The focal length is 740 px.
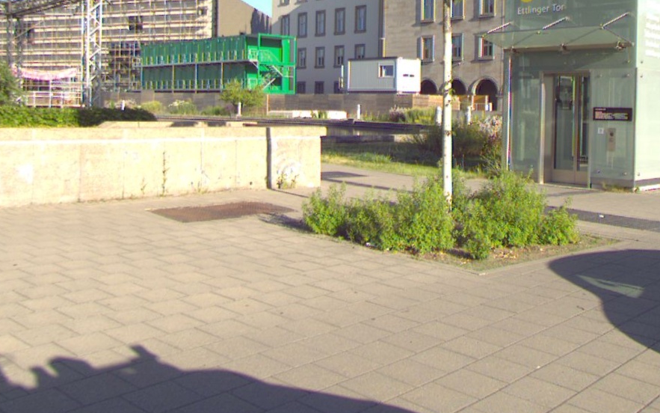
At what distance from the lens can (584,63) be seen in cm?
1392

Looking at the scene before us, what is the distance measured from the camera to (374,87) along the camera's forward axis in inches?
2516

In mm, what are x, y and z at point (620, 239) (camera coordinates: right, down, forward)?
(3240, 332, 8448)

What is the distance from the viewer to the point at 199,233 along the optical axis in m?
7.56

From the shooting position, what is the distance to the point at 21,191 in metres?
8.91

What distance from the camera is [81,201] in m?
9.26

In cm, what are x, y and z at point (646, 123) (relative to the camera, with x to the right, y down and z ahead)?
(572, -146, 1348)

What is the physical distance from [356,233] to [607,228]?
322 centimetres

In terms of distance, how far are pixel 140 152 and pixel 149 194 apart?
59cm

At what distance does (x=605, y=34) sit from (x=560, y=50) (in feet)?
3.57

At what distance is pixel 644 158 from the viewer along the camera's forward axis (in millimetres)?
13498

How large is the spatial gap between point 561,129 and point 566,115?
0.98ft

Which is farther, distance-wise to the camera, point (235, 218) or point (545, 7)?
point (545, 7)

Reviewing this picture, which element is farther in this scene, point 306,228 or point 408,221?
point 306,228

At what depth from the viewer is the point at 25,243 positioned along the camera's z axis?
679 centimetres

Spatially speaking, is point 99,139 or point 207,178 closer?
point 99,139

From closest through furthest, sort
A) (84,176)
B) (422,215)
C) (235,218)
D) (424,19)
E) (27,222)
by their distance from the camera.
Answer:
(422,215) → (27,222) → (235,218) → (84,176) → (424,19)

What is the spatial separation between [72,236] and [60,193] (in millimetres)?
2321

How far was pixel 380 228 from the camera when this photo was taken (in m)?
7.55

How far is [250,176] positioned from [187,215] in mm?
2663

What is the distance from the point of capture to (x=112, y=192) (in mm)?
9750

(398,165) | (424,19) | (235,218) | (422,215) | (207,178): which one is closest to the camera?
(422,215)

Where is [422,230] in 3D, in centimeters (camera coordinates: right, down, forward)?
(90, 21, 730)
